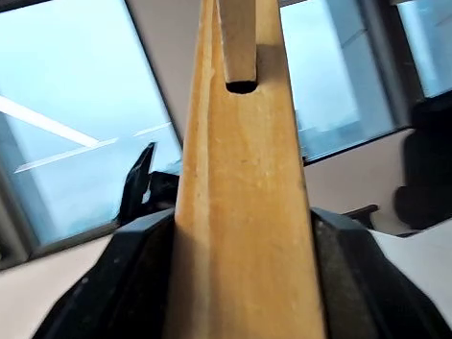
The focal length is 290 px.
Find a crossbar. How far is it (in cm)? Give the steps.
Location: (239, 18)
Edges: (221, 23), (255, 22)
Size in pixels = √((255 − 221)² + (23 − 22)²) = 34 px
Real size ≈ 1.1 cm
Distance = focal length × real size ÷ size in pixels = 290 × 1.1 ÷ 34 = 9.4 cm
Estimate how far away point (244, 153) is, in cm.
9.3
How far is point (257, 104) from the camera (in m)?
0.100
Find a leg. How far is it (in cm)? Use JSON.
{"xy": [241, 240], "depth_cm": 8.2}
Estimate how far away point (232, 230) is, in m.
0.083
